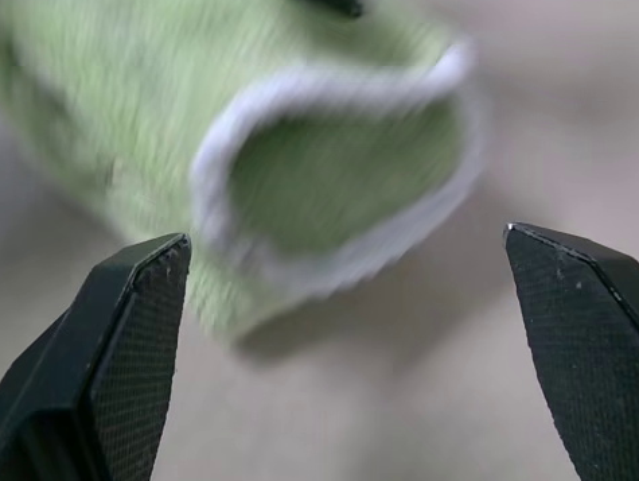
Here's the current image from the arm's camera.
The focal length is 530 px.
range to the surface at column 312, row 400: 16 centimeters.
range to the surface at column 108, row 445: 6 centimeters.
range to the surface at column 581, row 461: 8 centimeters.
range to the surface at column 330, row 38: 13 centimeters.
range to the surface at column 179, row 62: 14 centimeters.
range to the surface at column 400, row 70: 14 centimeters.
